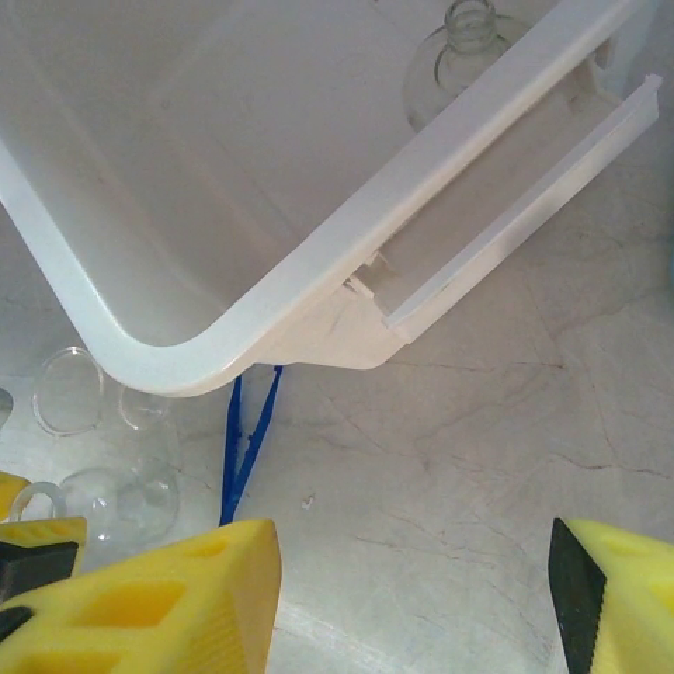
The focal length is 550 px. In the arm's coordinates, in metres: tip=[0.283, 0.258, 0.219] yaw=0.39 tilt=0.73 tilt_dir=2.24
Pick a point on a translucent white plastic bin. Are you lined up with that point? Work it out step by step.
Translucent white plastic bin: pixel (223, 195)
Where the gripper would land if lowered straight down: (510, 497)
Offset right in the image ~ -0.174 m
Offset up in the image ~ 0.193 m
Image right, in the arm's axes = (cos(yaw), sin(yaw)) = (cos(0.39), sin(0.39)) = (0.925, 0.380)
Image up, in the arm's axes = (-sin(yaw), cos(yaw)) = (-0.380, 0.925)
Move = offset right * image right + offset up * image up = -0.174 * (0.925, 0.380) + 0.193 * (-0.380, 0.925) = (-0.234, 0.112) m
Goal = tip + move = (0.283, 0.258) + (-0.234, 0.112) = (0.049, 0.370) m
Distance to move = sqrt((-0.234)**2 + 0.112**2) = 0.259 m
Lined up (within 0.02 m)? 0.259 >= 0.02, so no
